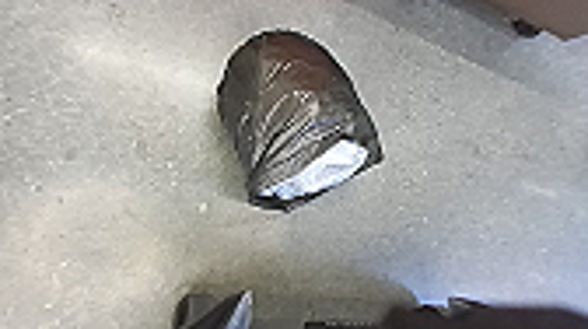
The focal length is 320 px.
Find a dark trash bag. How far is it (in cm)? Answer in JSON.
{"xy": [295, 120], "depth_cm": 52.4}
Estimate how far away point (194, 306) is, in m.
0.58
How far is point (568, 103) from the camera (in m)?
1.20
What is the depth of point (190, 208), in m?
0.67
